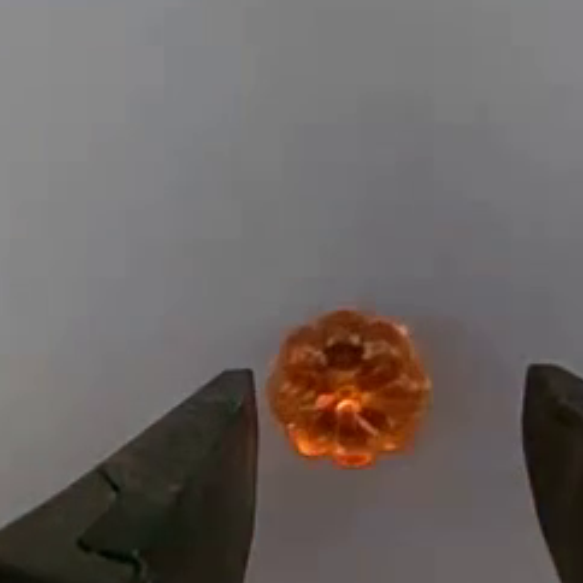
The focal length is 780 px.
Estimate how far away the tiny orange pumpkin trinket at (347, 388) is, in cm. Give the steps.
Physical size ~ 2.2 cm
Edges: (280, 422), (416, 354)
Apparent size = sqrt((416 - 280)**2 + (422 - 354)**2) = 152 px
Distance from the camera = focal length * physical size / apparent size = 780 * 2.2 / 152 = 11.3 cm
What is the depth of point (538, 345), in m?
0.115
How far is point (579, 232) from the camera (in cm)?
11.1
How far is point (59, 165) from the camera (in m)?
0.111
